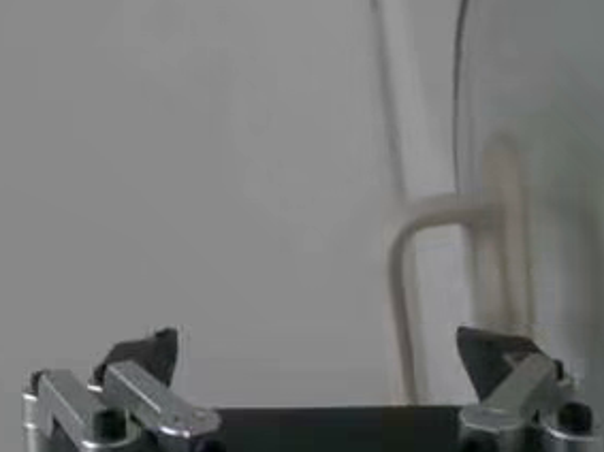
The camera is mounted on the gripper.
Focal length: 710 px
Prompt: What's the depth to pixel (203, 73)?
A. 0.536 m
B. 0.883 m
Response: A

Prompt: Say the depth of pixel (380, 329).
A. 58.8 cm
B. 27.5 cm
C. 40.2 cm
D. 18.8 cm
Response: A

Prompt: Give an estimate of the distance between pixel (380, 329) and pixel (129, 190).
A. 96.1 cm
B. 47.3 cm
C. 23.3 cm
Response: C

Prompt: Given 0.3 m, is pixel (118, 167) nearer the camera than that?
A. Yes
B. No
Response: B

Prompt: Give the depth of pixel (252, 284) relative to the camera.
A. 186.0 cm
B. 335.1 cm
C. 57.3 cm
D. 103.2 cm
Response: C

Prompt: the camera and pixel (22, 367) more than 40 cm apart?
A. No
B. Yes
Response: B

